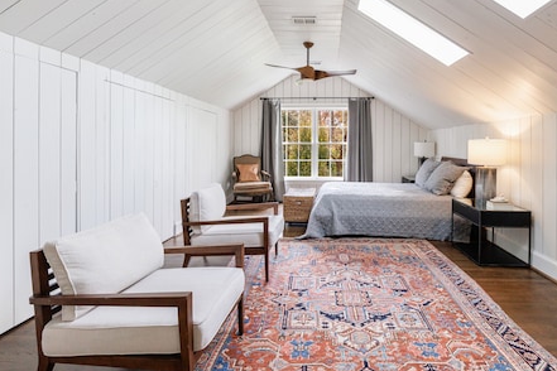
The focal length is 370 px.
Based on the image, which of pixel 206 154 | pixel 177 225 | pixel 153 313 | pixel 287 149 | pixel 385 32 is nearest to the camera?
pixel 153 313

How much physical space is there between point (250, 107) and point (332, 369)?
20.5ft

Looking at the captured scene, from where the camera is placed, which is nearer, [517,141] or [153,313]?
[153,313]

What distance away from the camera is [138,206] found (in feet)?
13.6

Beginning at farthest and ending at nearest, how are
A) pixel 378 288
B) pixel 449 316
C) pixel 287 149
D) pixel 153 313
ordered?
pixel 287 149, pixel 378 288, pixel 449 316, pixel 153 313

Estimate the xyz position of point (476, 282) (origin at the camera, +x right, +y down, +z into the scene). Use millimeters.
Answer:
(1682, 814, 3037)

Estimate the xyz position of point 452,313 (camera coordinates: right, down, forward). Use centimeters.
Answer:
(120, 87, 249)

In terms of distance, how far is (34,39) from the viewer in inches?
102

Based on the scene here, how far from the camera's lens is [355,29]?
3945mm

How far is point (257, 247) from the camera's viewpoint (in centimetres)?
327

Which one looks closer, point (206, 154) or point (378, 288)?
point (378, 288)

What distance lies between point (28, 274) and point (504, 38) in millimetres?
3535

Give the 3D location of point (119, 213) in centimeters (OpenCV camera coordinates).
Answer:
(-148, 25, 378)

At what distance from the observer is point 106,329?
1.73 meters

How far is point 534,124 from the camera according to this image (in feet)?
10.7

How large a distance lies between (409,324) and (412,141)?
213 inches

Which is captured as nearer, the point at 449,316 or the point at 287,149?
the point at 449,316

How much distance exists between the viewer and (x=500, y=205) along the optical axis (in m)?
3.64

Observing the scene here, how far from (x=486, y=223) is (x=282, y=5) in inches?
115

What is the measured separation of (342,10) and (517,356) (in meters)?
3.27

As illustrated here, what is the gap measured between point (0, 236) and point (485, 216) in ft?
12.1

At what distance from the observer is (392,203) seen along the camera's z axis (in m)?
4.47

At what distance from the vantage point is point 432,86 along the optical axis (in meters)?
4.17
